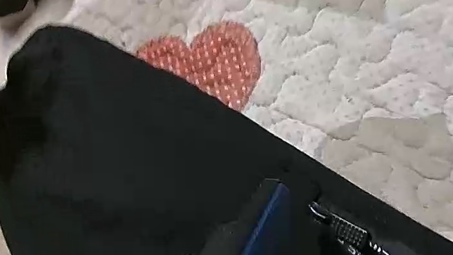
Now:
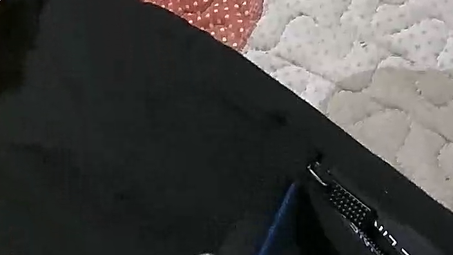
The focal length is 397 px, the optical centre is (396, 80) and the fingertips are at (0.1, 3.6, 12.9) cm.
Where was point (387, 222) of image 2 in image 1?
[383, 243]
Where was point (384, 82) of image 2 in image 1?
[368, 131]
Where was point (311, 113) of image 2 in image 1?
[304, 158]
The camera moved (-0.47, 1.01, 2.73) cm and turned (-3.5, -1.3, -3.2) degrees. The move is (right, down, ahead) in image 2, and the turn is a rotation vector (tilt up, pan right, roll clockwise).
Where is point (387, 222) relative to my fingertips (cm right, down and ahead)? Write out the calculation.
Same point in image 1: (383, 243)
Lens distortion: too large to triangulate
Depth by eye ≈ 10.6 cm
Right of the camera ≈ -0.3 cm
Down from the camera ≈ 4.0 cm
From the fingertips = (right, down, depth) - fingertips = (-0.3, 4.0, 10.6) - (0.1, 3.6, 12.9) = (-0.4, 0.4, -2.3) cm
Is that point where the fingertips would close? yes
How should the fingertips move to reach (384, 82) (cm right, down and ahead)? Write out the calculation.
Same point in image 1: (368, 131)
Lens distortion: small
Without the rotation = (368, 131) rotated by (3.5, 1.3, 3.2) degrees = (375, 105)
Disparity in y = 105 - 82 = 23 px
Pixels from centre = 105 - 80 = 25 px
Depth = (focal length * move down - pixels from centre * move ahead) / disparity = (397 * 1.01 - 25 * 2.73) / 23 = (400.97 - 68.25) / 23 = 332.72 / 23 = 14.5 cm
Right of the camera = (x - centre x) * depth / focal length = (384 - 396) * 14.5 / 397 = -0.4 cm
Down from the camera = (y - centre y) * depth / focal length = (82 - 80) * 14.5 / 397 = 0.1 cm
From the fingertips = (right, down, depth) - fingertips = (-0.4, 0.1, 14.5) - (0.1, 3.6, 12.9) = (-0.5, -3.5, 1.6) cm
Is that point where the fingertips would close? no
